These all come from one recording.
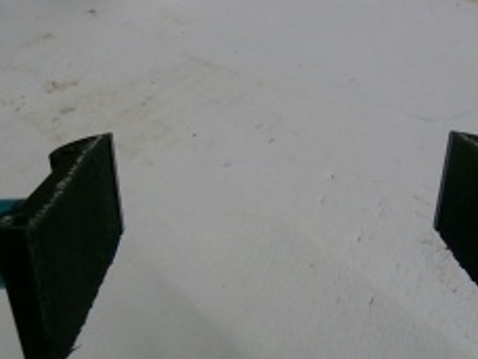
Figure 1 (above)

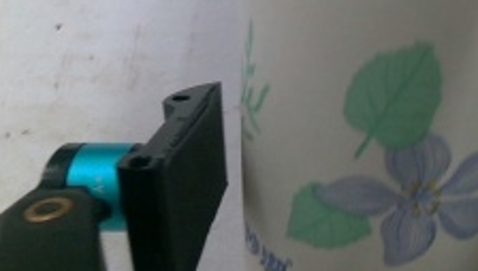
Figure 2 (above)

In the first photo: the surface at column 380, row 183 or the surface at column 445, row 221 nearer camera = surface at column 445, row 221
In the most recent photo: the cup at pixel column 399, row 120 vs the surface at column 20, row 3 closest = cup at pixel column 399, row 120
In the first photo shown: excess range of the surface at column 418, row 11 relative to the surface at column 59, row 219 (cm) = 31.2
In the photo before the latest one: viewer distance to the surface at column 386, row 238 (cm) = 21.0
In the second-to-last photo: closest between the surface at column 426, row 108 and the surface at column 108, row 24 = surface at column 426, row 108
